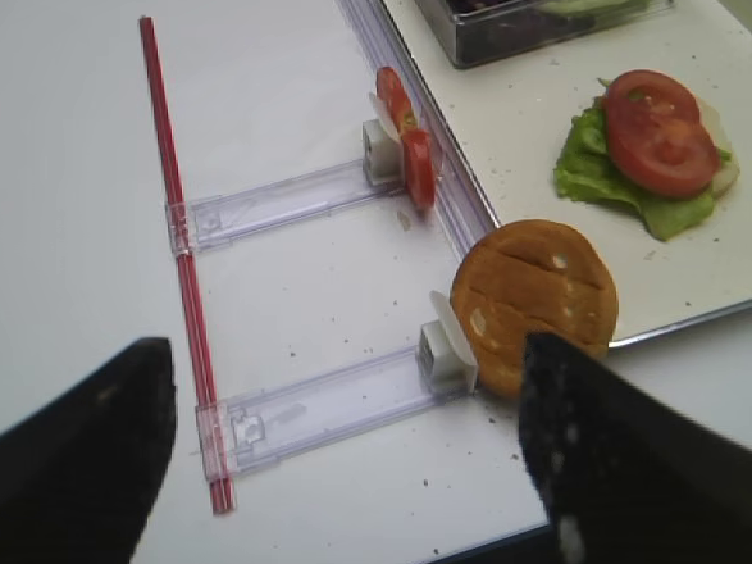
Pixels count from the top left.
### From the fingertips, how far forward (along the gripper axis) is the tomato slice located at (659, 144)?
0.251 m

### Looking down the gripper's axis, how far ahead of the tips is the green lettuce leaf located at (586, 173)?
0.264 m

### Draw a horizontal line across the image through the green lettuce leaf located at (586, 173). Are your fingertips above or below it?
below

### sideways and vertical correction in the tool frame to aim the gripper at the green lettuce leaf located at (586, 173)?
right: 0.149 m and down: 0.036 m

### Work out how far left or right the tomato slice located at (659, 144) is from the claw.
right: 0.182 m

